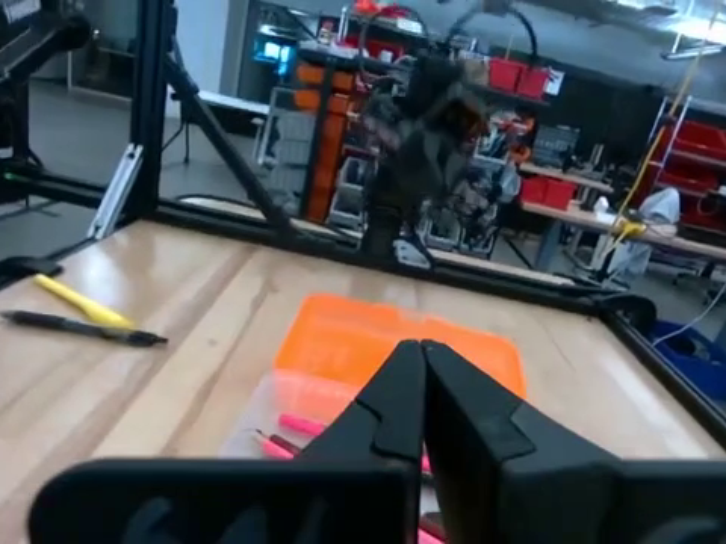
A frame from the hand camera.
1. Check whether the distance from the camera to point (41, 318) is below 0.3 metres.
No.
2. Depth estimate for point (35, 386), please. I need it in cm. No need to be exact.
That's 36 centimetres.
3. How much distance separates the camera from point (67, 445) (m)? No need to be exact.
Its depth is about 0.31 metres.
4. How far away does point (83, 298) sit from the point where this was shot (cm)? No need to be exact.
I'd estimate 47 centimetres.
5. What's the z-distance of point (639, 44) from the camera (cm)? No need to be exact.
Approximately 433 centimetres.
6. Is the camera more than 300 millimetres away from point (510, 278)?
Yes.
